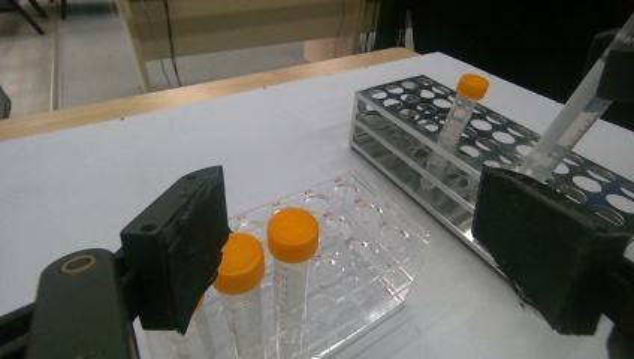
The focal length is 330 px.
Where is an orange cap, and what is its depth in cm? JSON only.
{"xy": [293, 226], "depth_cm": 12.9}
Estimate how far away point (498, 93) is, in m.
0.53
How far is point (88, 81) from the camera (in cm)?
204.8
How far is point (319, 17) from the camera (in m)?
1.65
